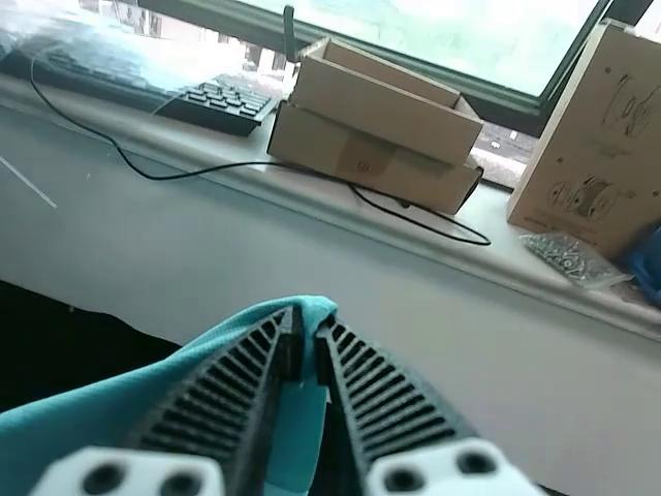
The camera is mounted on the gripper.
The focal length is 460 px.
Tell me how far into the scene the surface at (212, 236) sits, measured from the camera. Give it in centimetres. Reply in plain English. The surface at (212, 236) has a depth from the camera of 46.8 cm.
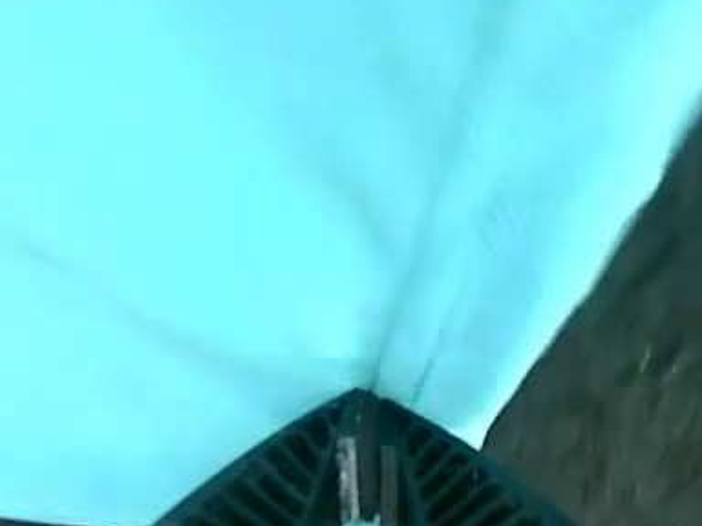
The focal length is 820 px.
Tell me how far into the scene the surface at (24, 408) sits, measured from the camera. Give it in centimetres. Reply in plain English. The surface at (24, 408) has a depth from the camera of 14.1 cm.
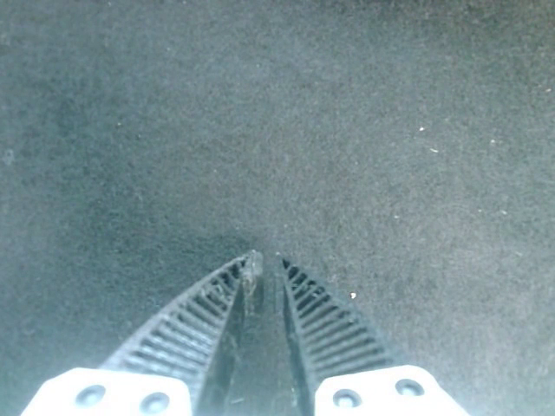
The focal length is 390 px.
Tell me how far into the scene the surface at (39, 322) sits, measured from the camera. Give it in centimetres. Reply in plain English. The surface at (39, 322) has a depth from the camera of 14.8 cm.
